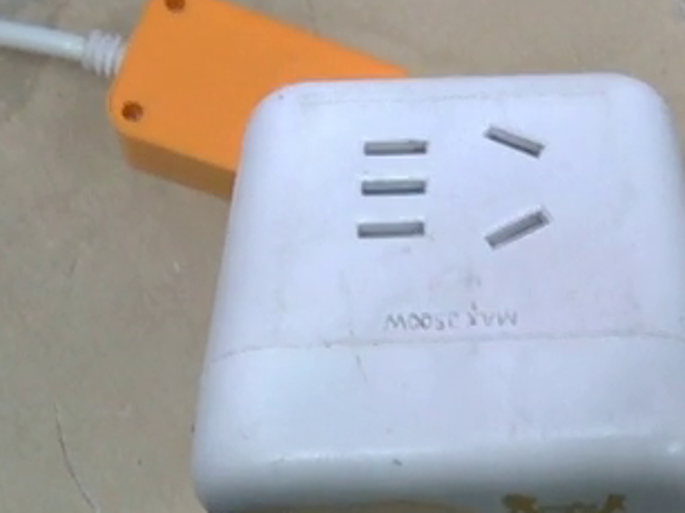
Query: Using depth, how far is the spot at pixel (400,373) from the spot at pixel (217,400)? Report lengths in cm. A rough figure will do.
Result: 2 cm
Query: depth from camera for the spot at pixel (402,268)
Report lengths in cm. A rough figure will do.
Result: 11 cm
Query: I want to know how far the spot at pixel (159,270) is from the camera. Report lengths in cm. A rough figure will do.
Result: 31 cm
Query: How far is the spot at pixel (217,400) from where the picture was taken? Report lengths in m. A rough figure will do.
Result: 0.10 m
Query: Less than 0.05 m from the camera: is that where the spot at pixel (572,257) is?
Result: No
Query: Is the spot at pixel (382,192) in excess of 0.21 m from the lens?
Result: No
